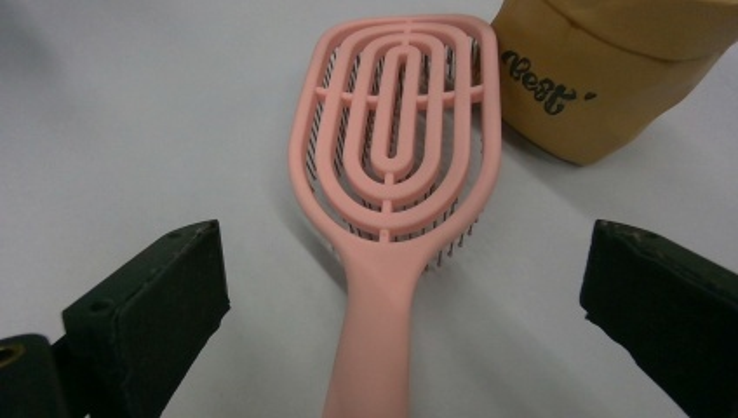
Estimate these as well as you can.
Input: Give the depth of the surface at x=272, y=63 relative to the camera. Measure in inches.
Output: roughly 7.7 in
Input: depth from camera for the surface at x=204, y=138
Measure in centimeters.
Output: roughly 17.4 cm
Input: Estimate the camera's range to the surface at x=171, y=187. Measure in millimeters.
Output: roughly 162 mm
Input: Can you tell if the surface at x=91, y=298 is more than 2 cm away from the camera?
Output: yes
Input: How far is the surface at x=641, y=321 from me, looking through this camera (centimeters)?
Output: roughly 7.6 cm
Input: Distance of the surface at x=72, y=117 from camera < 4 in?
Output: no
